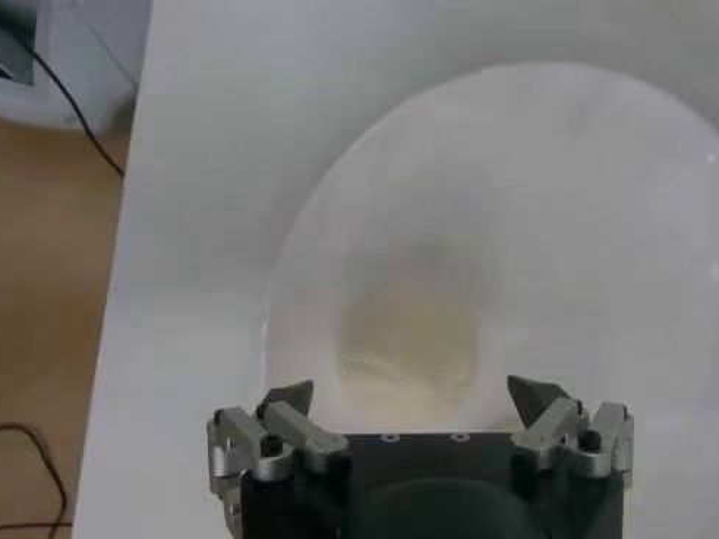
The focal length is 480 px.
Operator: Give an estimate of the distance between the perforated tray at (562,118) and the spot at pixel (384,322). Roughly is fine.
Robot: No perforated tray in view
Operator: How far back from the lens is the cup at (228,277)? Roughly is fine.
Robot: Not in frame
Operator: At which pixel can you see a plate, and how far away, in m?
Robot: (623,191), 0.27m
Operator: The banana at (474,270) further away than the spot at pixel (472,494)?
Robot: Not in frame
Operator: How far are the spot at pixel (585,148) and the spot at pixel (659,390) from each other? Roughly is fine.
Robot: Approx. 0.16m
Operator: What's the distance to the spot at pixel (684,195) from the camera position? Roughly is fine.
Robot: Approx. 0.27m
